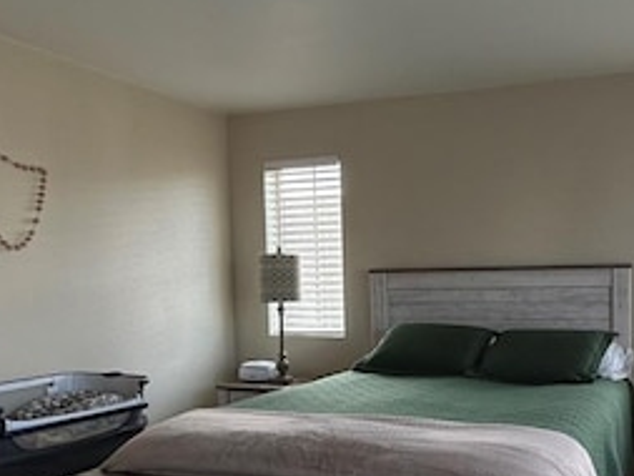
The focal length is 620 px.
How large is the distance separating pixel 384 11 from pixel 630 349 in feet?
6.74

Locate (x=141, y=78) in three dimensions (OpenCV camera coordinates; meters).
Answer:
(-0.87, -0.84, 3.96)

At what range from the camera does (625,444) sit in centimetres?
245

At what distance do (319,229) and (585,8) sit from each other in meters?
2.25

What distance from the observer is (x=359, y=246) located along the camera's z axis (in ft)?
13.3

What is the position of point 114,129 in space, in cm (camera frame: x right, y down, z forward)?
(-101, -56, 394)

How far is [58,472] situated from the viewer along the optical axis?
2810mm

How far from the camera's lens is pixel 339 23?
2.93 m

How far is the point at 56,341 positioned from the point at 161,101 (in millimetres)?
1552

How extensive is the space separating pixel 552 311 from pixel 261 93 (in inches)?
86.0

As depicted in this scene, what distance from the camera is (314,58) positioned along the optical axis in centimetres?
339

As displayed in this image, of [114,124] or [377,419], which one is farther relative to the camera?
[114,124]

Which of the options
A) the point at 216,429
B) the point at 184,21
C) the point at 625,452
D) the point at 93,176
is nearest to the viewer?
the point at 216,429

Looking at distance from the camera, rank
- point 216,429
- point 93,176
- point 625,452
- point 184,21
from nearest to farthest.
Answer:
point 216,429
point 625,452
point 184,21
point 93,176

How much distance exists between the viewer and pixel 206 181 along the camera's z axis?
4.48 meters

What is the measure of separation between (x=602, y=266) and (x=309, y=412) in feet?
5.97

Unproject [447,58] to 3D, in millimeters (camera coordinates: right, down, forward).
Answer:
(692, -905, 3220)

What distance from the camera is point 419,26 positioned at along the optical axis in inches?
113

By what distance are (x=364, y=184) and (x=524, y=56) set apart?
1.34 metres

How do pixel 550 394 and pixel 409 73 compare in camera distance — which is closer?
pixel 550 394

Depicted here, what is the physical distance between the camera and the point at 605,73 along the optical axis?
3215 millimetres

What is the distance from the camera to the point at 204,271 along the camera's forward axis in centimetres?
439

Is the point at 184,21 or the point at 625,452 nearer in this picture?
the point at 625,452
